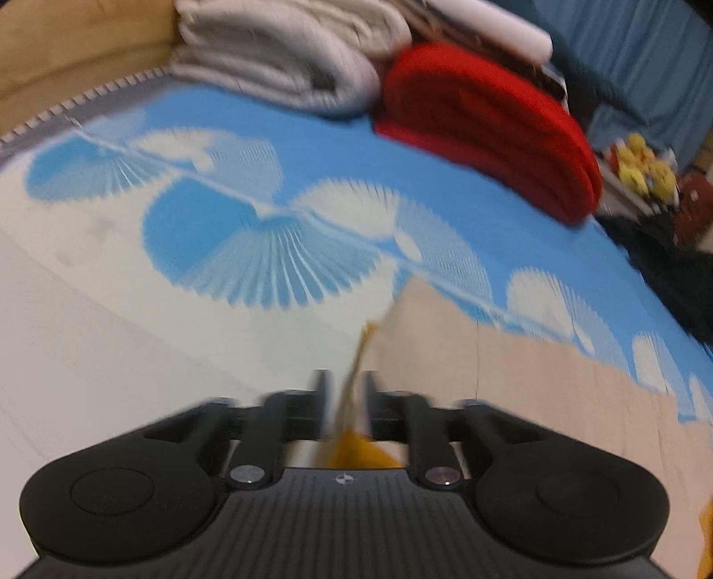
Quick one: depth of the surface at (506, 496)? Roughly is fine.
2 inches
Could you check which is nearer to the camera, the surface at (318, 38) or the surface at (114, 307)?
The surface at (114, 307)
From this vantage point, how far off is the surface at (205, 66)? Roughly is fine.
24 inches
